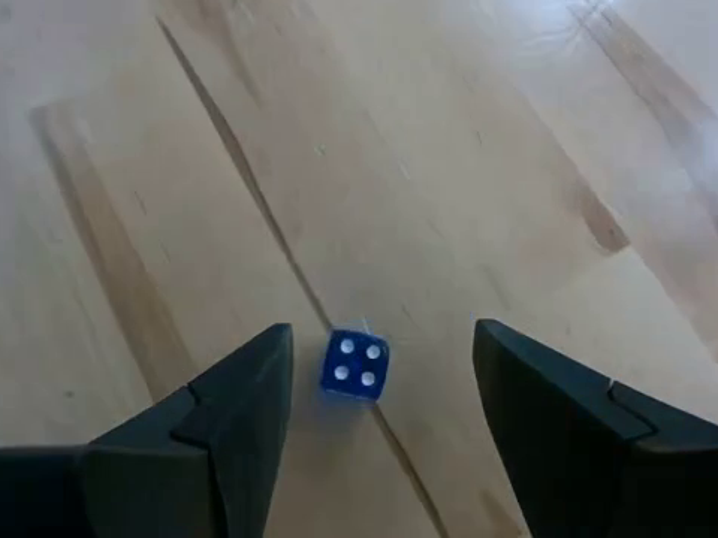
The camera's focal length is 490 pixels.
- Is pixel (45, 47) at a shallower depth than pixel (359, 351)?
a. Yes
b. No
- b
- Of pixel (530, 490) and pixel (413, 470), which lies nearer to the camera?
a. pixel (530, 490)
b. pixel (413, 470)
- a
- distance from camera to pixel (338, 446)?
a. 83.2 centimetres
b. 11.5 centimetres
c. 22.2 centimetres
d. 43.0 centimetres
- b
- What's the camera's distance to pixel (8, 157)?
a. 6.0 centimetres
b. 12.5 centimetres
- b
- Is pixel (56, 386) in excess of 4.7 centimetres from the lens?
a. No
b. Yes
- b
